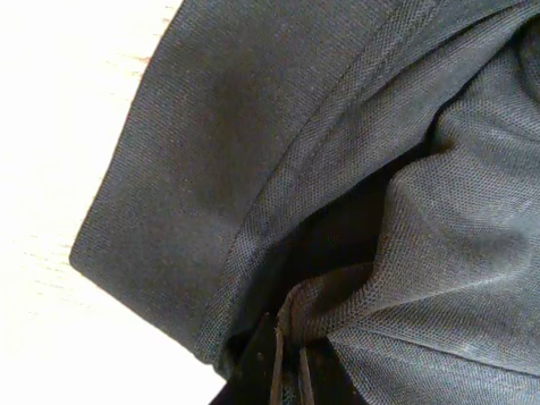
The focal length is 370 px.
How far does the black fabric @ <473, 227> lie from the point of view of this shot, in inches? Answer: 4.2 in
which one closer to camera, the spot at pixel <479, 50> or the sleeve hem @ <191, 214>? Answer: the spot at pixel <479, 50>
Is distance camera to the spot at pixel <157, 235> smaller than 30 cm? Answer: yep
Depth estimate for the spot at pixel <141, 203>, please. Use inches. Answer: 5.1 in
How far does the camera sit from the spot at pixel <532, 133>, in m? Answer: 0.106 m
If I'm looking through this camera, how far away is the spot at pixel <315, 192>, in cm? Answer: 11.3 cm
